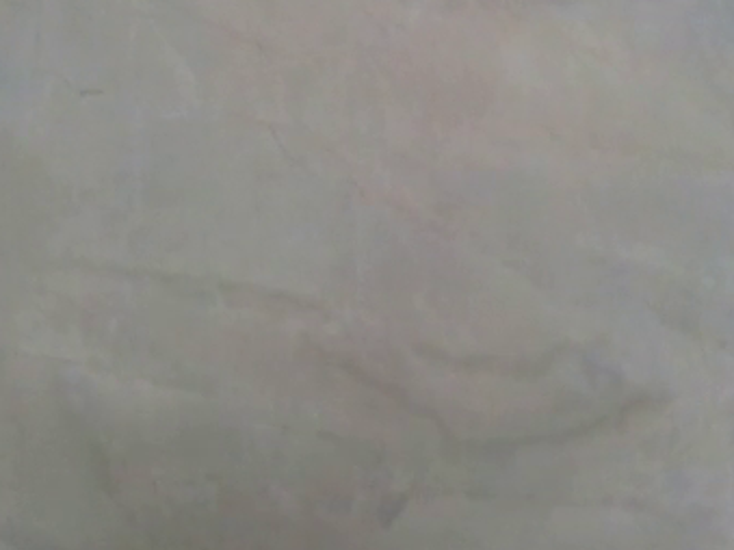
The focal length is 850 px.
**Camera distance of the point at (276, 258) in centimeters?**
The depth is 25.2 cm.

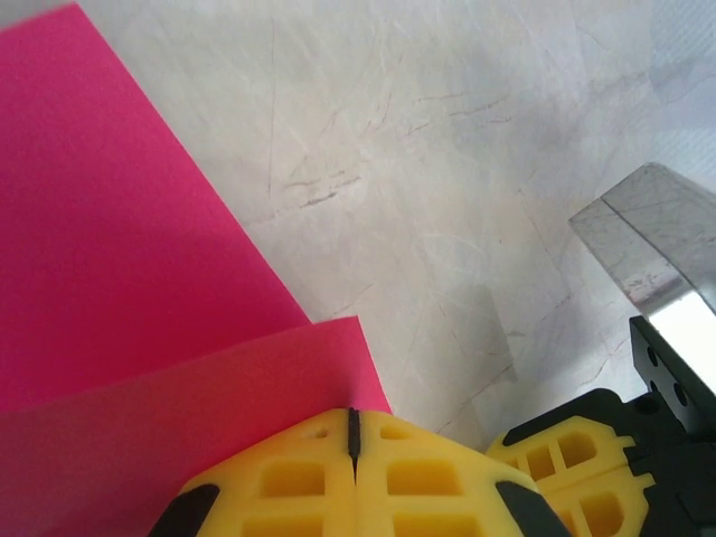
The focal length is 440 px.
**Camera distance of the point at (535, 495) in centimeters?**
The depth is 6.1 cm.

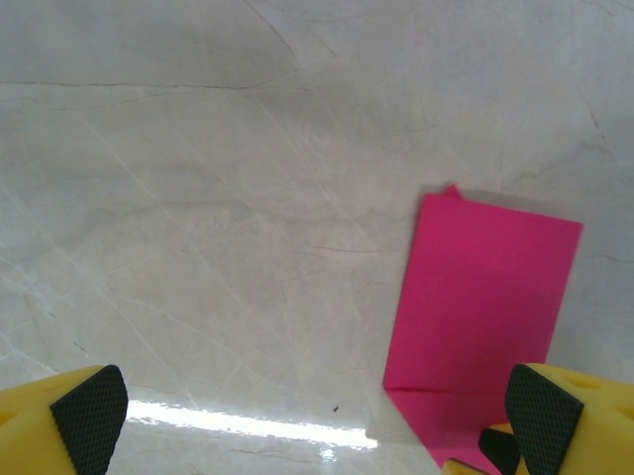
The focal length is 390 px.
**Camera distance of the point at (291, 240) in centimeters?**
The depth is 16.6 cm.

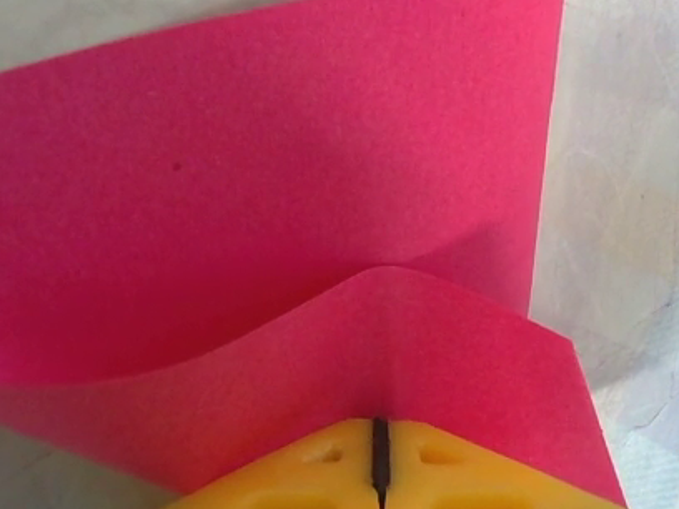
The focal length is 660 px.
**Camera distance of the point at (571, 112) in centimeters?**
The depth is 10.6 cm.

